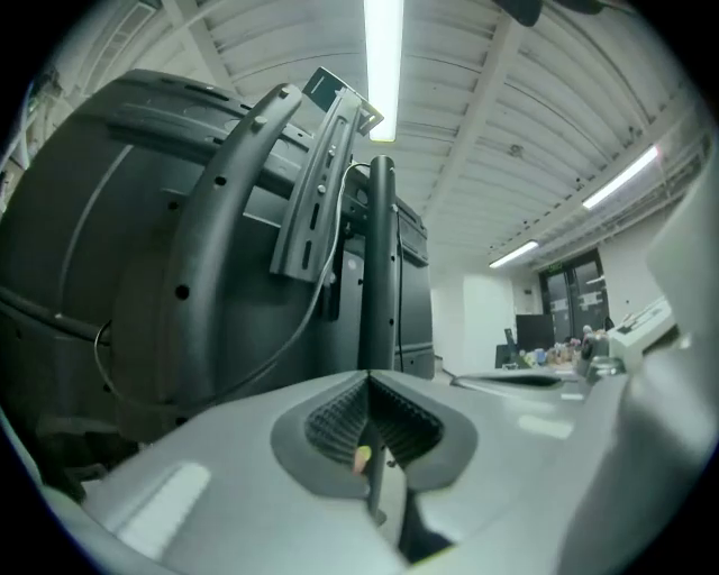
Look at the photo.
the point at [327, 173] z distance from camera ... 0.233 metres.
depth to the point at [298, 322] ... 0.226 metres.
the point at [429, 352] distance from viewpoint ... 0.495 metres.
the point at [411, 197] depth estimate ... 2.053 metres.
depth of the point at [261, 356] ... 0.184 metres.
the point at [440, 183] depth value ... 1.643 metres.
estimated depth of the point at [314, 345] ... 0.236 metres.
